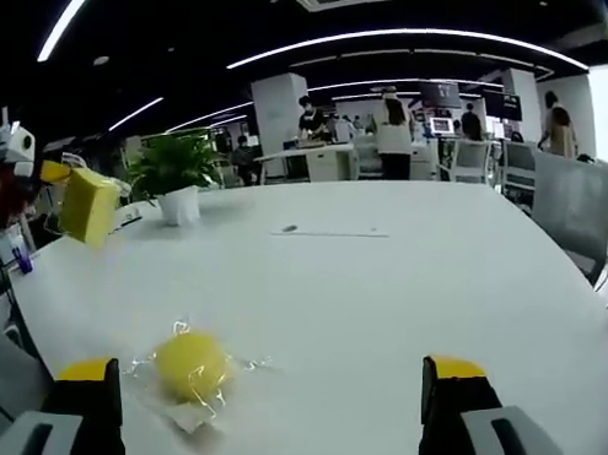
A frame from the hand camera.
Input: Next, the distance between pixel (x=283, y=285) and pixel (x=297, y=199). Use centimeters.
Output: about 64.6cm
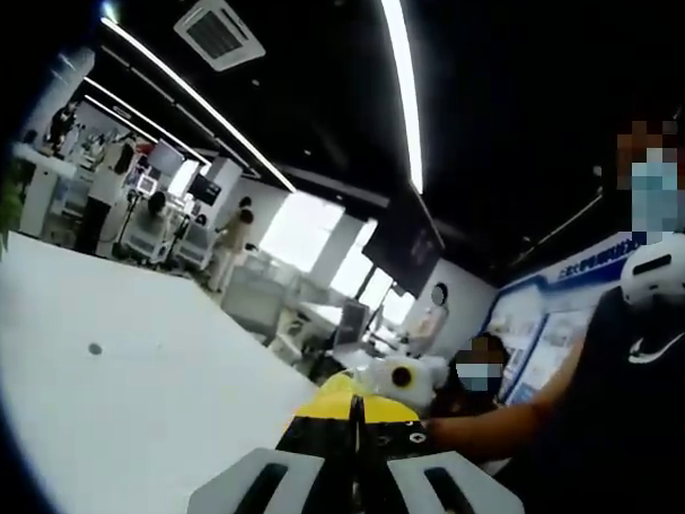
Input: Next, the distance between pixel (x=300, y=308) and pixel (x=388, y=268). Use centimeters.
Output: about 156.2cm
